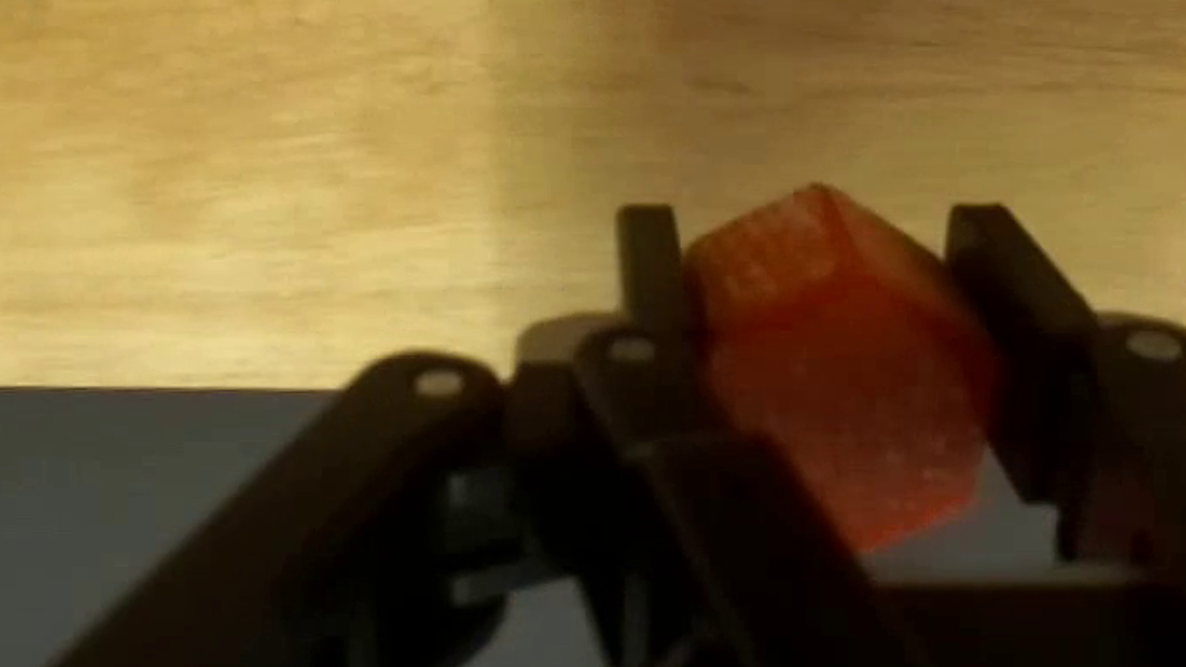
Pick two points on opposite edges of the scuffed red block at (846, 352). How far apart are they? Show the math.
Actual size ≈ 4.3 cm
Edge pixels: (726, 224), (974, 490)
Apparent size = √((974 - 726)² + (490 - 224)²) = 364 px
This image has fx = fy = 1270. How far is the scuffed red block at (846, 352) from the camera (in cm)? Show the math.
Depth = focal length · actual size / apparent size = 1270 · 4.3 / 364 = 15.0 cm
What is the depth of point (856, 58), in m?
0.26
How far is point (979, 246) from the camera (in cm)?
15.8
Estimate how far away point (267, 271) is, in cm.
28.1
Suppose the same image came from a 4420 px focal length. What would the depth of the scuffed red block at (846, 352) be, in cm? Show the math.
Depth = focal length · actual size / apparent size = 4420 · 4.3 / 364 = 52.2 cm
